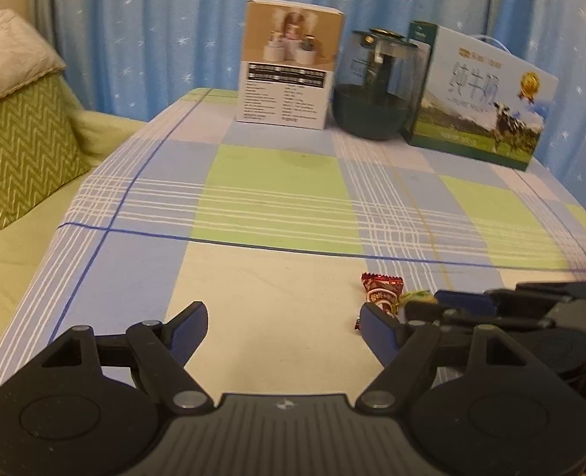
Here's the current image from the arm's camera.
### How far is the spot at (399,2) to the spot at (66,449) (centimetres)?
approx 85.4 centimetres

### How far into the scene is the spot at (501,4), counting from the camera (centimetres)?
42.7 centimetres, roughly.

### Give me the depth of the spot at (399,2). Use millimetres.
About 579 millimetres.

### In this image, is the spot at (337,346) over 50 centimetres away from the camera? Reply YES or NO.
NO

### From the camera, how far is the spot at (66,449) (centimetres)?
It's roughly 3.7 centimetres from the lens.

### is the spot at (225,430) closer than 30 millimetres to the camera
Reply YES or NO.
NO

